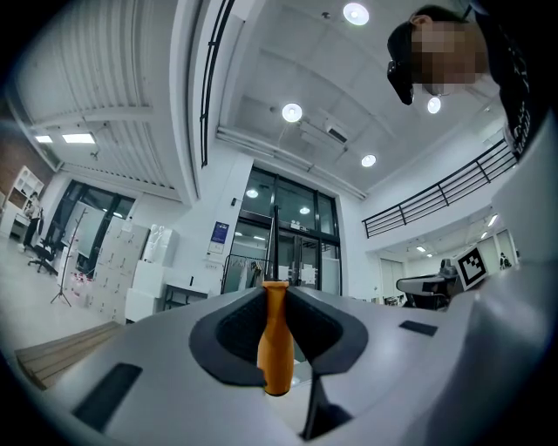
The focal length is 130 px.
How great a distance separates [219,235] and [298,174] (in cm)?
318.7

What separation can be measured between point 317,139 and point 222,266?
428.9 centimetres

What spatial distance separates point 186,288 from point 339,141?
5227mm

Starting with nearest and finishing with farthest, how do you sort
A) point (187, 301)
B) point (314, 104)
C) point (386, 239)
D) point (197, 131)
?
point (197, 131) → point (187, 301) → point (314, 104) → point (386, 239)

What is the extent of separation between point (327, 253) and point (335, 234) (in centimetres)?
83.9

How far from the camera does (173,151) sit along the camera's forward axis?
1289 mm

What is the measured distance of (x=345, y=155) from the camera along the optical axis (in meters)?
4.425

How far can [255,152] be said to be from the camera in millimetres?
3910

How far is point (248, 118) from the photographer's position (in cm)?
367.7

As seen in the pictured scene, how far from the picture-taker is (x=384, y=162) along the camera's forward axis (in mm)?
4190

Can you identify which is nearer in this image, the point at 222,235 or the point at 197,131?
the point at 197,131

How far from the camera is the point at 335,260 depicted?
157.93 inches

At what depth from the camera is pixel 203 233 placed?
246.8 centimetres

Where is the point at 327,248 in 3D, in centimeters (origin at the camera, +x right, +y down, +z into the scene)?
(169.1, 84.9, 409.3)

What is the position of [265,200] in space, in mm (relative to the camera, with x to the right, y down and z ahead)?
(-299, -647, 3790)

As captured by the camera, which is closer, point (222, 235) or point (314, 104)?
point (222, 235)

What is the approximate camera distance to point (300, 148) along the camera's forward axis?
4.438 meters
